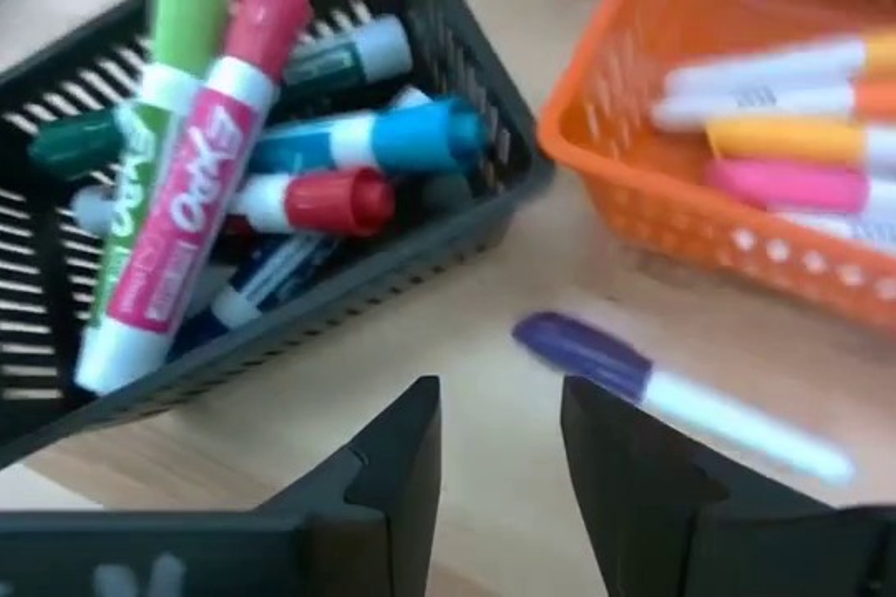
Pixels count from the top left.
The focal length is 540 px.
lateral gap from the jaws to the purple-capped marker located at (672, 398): right by 4.7 cm
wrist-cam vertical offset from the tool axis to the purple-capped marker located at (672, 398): down by 1.6 cm
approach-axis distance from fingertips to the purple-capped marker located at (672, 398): 2.5 cm
